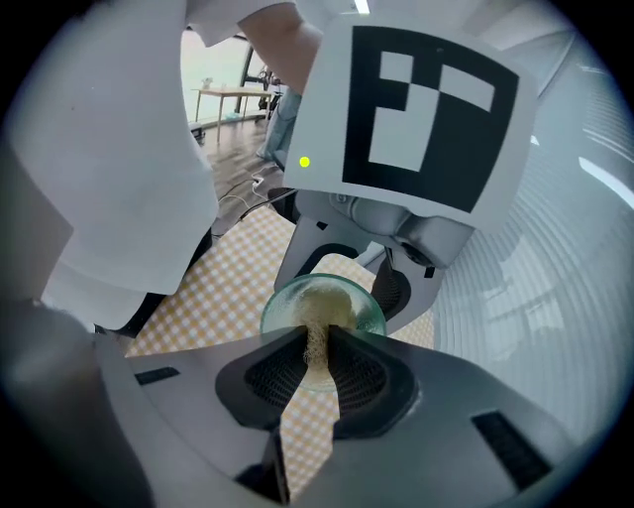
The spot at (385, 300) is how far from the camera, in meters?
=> 0.13 m
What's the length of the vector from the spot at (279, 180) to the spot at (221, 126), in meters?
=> 2.19 m
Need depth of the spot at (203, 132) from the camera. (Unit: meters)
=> 1.84 m
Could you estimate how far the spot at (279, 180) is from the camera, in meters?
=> 1.70 m
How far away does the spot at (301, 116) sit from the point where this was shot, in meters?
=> 0.05 m
